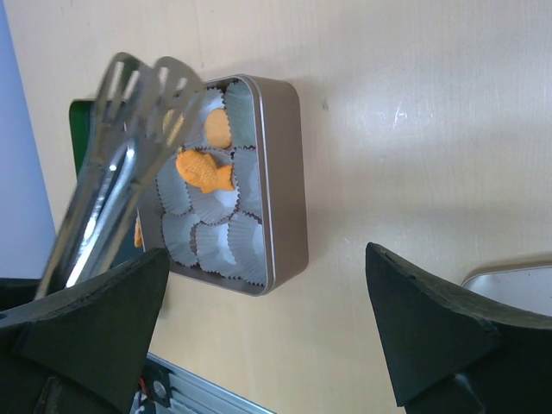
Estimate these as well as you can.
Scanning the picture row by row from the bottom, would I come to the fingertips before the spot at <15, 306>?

no

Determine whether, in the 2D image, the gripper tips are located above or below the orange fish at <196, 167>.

below

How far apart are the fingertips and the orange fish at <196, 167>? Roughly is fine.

0.21 m

